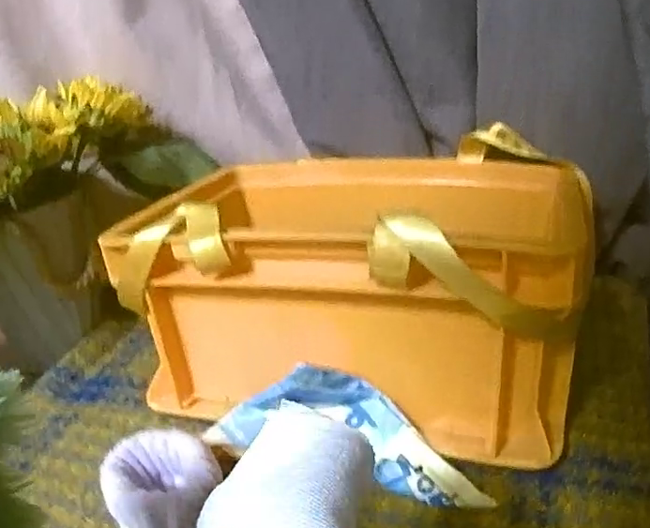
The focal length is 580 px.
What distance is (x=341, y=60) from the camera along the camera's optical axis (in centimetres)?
44.3

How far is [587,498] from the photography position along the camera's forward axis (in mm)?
277

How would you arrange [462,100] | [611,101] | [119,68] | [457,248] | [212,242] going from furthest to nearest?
[119,68]
[462,100]
[611,101]
[212,242]
[457,248]

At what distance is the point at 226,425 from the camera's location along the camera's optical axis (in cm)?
34.3

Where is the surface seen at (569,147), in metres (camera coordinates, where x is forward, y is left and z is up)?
(0.401, -0.180, 0.095)

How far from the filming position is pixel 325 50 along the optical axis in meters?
0.442

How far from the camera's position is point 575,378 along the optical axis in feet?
1.252

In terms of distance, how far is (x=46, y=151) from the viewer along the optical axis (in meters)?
0.408

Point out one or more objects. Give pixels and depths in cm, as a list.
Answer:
- white cloth (286, 527): 10.6 cm
- orange box (361, 330): 31.5 cm
- small lilac knitted cuff (155, 499): 24.6 cm

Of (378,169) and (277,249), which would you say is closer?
(277,249)

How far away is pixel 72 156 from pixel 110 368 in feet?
0.625

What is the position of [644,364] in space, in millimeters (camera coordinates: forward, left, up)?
(390, -245, -61)

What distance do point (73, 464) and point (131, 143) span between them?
302mm

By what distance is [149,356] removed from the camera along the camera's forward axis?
483mm

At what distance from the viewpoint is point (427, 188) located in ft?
1.425

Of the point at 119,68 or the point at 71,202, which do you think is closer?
the point at 71,202

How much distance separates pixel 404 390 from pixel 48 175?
0.342 m

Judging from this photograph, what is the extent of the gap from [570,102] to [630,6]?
0.109 meters
